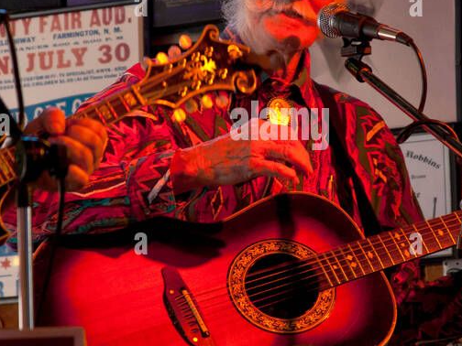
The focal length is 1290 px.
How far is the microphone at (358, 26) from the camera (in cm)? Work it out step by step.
Edge pixels: (318, 26), (410, 37)
True size across the view ≈ 19.5 cm
Size in the image = √((410 − 318)² + (37 − 26)²) = 93 px
Distance = focal length × true size / size in the image = 1290 × 19.5 / 93 = 270.5 cm
